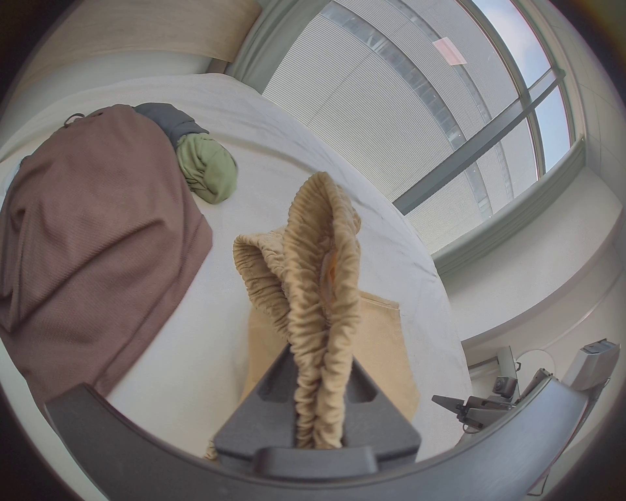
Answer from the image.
further back: the spot at pixel (186, 151) or the spot at pixel (319, 127): the spot at pixel (319, 127)
depth at the spot at pixel (420, 201): 1.218 meters
range to the spot at pixel (207, 219): 0.202 meters
